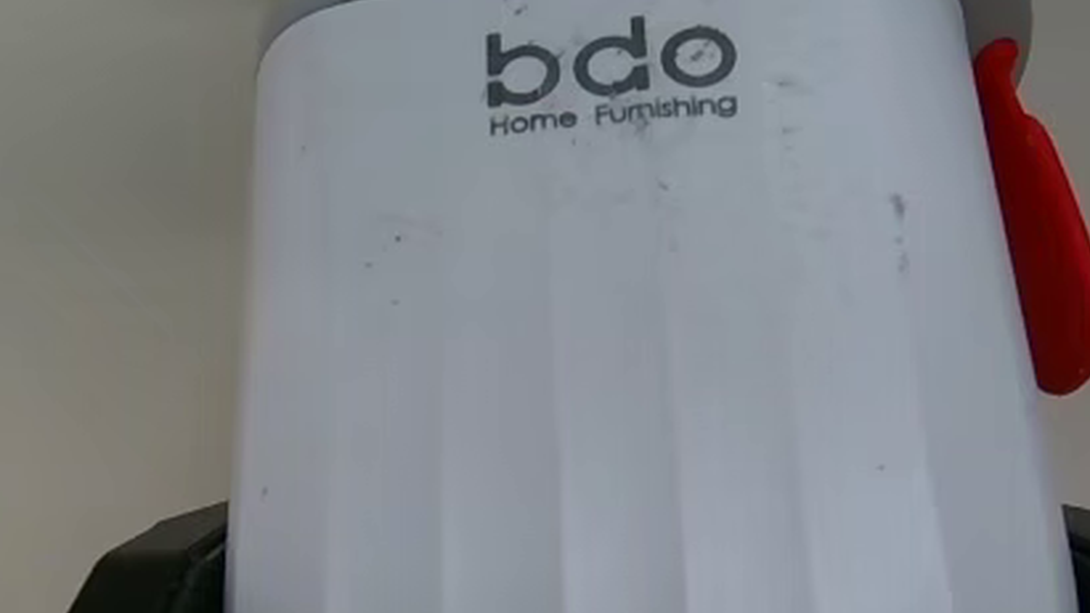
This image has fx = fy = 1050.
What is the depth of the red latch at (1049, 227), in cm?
9.6
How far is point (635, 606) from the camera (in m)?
0.066
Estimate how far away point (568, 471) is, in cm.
7.0
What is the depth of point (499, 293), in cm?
7.6
